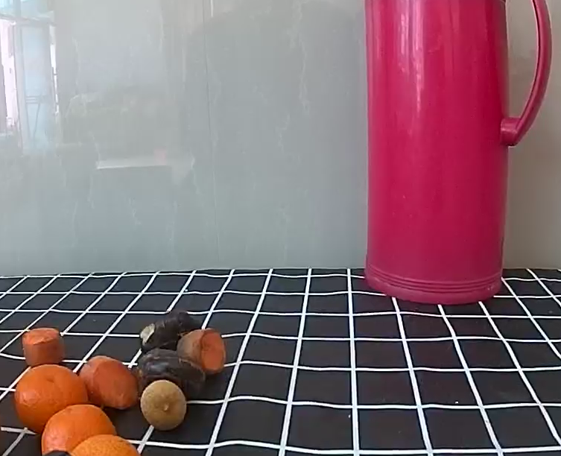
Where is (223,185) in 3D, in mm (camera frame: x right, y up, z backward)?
(-60, 46, -591)

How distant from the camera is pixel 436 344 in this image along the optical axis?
1.278 feet

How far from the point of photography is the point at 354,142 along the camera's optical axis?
1.870ft

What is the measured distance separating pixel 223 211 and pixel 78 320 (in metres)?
0.204

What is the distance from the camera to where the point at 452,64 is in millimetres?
431

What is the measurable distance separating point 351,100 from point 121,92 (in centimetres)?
24.3

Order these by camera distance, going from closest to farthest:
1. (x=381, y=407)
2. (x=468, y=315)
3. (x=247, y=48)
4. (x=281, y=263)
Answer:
(x=381, y=407) → (x=468, y=315) → (x=247, y=48) → (x=281, y=263)

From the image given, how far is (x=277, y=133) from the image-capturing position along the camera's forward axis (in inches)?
22.63

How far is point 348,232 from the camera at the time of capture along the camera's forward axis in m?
0.588

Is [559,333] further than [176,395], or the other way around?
[559,333]

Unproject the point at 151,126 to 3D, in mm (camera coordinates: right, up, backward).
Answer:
(-137, 112, -584)

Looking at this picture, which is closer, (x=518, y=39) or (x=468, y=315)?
(x=468, y=315)

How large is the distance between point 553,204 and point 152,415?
0.479 meters

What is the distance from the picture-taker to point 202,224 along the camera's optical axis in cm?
60.1

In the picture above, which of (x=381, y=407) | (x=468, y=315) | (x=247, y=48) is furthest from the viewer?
(x=247, y=48)

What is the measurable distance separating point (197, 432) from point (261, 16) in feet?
1.391

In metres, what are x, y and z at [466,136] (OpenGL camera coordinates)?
(0.154, 0.080, -0.443)

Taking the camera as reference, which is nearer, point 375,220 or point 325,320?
point 325,320

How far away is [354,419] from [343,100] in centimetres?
35.6

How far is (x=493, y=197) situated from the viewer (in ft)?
1.505

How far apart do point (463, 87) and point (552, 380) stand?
0.791ft

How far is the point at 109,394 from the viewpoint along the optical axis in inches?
12.05

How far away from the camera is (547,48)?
0.404m
